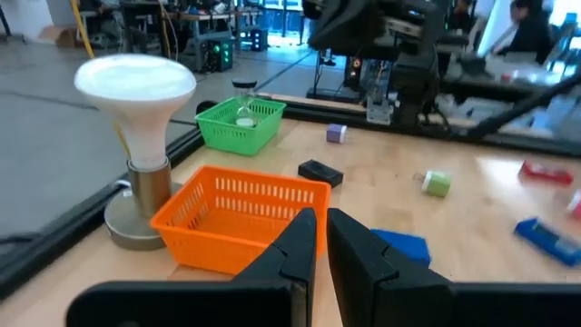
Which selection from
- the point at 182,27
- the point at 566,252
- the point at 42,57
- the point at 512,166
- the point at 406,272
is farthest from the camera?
the point at 42,57

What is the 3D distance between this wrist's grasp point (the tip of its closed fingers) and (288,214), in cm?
23.8

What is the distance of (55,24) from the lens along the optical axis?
176.42 inches

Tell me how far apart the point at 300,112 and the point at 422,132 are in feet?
0.865

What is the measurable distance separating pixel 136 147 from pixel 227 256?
13.1cm

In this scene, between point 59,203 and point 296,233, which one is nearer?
point 296,233

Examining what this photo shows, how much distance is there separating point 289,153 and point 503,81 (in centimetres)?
77.6

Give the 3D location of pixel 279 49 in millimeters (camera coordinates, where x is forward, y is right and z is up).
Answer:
(4467, -210, 1791)

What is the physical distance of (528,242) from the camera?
0.349m

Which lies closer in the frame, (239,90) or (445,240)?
(445,240)

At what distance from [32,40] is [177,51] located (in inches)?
112.53

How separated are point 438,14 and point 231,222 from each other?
0.310 meters

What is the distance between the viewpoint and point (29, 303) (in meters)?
0.239

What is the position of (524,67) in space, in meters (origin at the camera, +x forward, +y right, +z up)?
(1.027, 0.816, 0.351)

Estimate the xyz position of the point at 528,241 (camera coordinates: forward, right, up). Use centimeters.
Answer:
(35.0, 28.3, -8.9)

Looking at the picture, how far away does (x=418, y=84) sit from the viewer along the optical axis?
588 millimetres

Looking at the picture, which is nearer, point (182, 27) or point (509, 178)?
point (509, 178)

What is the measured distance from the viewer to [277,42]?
4.408 meters

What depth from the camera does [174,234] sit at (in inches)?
9.96

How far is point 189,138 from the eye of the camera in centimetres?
50.1

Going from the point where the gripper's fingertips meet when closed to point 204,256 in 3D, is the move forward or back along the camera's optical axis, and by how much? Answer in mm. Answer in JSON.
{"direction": "forward", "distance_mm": 155}

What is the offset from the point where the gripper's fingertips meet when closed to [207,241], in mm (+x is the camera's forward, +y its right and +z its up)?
(141, -83, -44)

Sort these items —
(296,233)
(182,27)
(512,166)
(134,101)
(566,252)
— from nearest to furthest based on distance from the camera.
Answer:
(296,233)
(134,101)
(566,252)
(512,166)
(182,27)

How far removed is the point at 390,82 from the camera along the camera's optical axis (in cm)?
61.4

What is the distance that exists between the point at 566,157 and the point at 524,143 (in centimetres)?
8.1

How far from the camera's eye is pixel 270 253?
70mm

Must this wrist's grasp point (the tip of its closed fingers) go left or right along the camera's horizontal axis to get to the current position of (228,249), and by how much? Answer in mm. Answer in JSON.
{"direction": "left", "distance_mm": 66}
